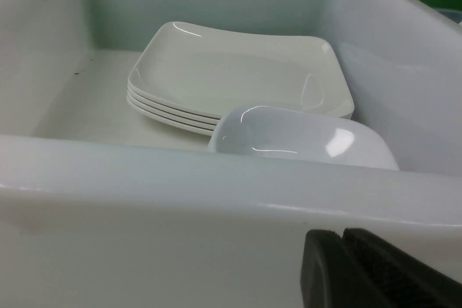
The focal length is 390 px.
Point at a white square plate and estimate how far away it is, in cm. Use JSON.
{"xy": [209, 70], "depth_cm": 48.5}
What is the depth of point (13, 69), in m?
0.37
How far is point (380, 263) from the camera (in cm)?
9.7
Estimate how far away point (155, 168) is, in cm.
13.8
